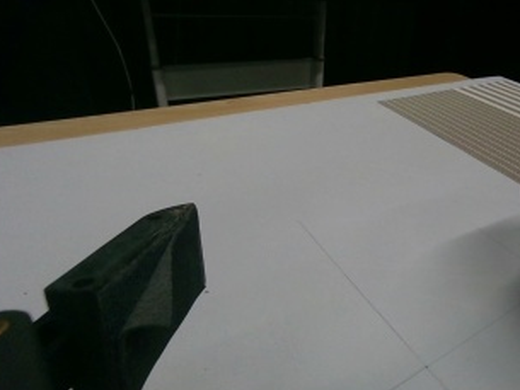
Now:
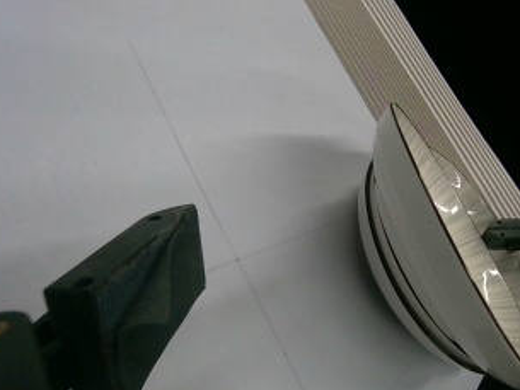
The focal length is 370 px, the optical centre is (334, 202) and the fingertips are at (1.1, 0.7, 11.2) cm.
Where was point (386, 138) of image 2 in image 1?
out of view
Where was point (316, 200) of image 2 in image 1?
[491, 286]
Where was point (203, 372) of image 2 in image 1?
out of view
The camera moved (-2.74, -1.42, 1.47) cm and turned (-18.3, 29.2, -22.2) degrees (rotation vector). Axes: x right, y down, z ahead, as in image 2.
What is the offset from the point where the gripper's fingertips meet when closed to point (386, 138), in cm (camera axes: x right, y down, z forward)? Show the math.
In image 1: out of view, so can't triangulate
Estimated depth ≈ 18.0 cm
Right of the camera = (x − centre x) × depth / focal length = (386 − 334) × 18.0 / 370 = 2.5 cm
Down from the camera = (y − centre y) × depth / focal length = (138 − 202) × 18.0 / 370 = -3.1 cm
Offset = (right, down, depth) − fingertips = (2.5, -3.1, 18.0) − (1.1, 0.7, 11.2) = (1.4, -3.8, 6.8) cm
Between the fingers? no
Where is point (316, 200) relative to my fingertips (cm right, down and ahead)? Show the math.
In image 1: (491, 286)
Lens distortion: small
Without the rotation = (491, 286) rotated by (18.3, -29.2, 22.2) degrees = (278, 178)
Disparity in x = 278 − 316 = -38 px
Pixels from centre = 278 − 334 = -56 px
Depth = (focal length × move right − pixels from centre × move ahead) / disparity = (370 × (-2.74) − (-56) × 1.47) / (-38) = (-1013.8 − (-82.32)) / (-38) = -931.48 / (-38) = 24.5 cm
Right of the camera = (x − centre x) × depth / focal length = (316 − 334) × 24.5 / 370 = -1.2 cm
Down from the camera = (y − centre y) × depth / focal length = (200 − 202) × 24.5 / 370 = -0.1 cm
Offset = (right, down, depth) − fingertips = (-1.2, -0.1, 24.5) − (1.1, 0.7, 11.2) = (-2.3, -0.8, 13.3) cm
Between the fingers? no
